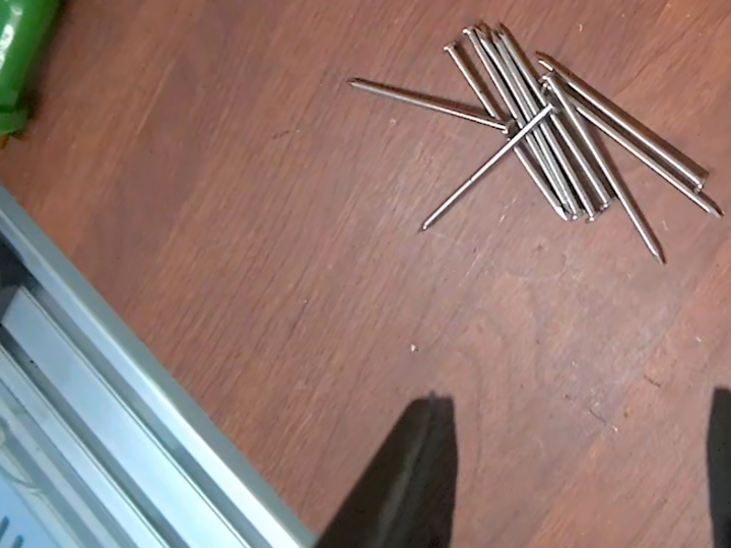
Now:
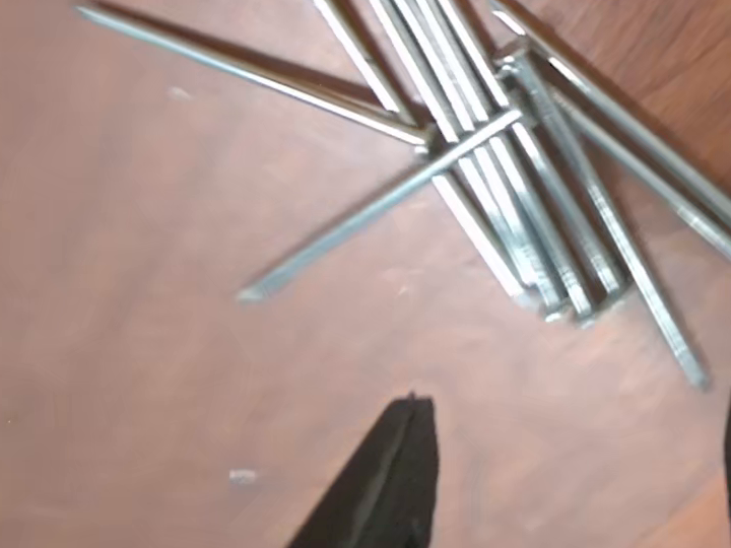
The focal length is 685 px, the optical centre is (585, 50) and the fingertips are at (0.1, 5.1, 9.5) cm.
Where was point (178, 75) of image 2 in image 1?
[393, 112]
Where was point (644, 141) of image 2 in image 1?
[614, 119]
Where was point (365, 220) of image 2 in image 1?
[479, 178]
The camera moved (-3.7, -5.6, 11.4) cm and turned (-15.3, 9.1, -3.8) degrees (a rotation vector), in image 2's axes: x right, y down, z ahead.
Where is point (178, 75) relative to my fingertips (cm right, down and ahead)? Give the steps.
Same point in image 1: (393, 112)
Lens distortion: small
Corrected for the turn = (393, 112) rotated by (15.3, -9.1, 3.8) degrees = (267, -92)
Disparity in y = -92 - 75 = -167 px
Pixels from centre = -92 - 50 = -142 px
Depth = (focal length * move down - pixels from centre * move ahead) / disparity = (685 * (-5.6) - (-142) * 11.4) / (-167) = (-3836 - (-1618.8)) / (-167) = -2217.2 / (-167) = 13.3 cm
Right of the camera = (x - centre x) * depth / focal length = (178 - 585) * 13.3 / 685 = -7.9 cm
Down from the camera = (y - centre y) * depth / focal length = (75 - 50) * 13.3 / 685 = 0.5 cm
From the fingertips = (right, down, depth) - fingertips = (-7.9, 0.5, 13.3) - (0.1, 5.1, 9.5) = (-8.0, -4.6, 3.8) cm
Is that point where the fingertips would close? no
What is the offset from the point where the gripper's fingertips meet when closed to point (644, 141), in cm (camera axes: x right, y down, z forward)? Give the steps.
Same point in image 1: (614, 119)
Lens distortion: small
Corrected for the turn = (614, 119) rotated by (15.3, -9.1, 3.8) degrees = (505, -68)
Disparity in y = -68 - 141 = -209 px
Pixels from centre = -68 - 50 = -118 px
Depth = (focal length * move down - pixels from centre * move ahead) / disparity = (685 * (-5.6) - (-118) * 11.4) / (-209) = (-3836 - (-1345.2)) / (-209) = -2490.8 / (-209) = 11.9 cm
Right of the camera = (x - centre x) * depth / focal length = (644 - 585) * 11.9 / 685 = 1.0 cm
Down from the camera = (y - centre y) * depth / focal length = (141 - 50) * 11.9 / 685 = 1.6 cm
From the fingertips = (right, down, depth) - fingertips = (1.0, 1.6, 11.9) - (0.1, 5.1, 9.5) = (0.9, -3.5, 2.4) cm
Is that point where the fingertips would close? no
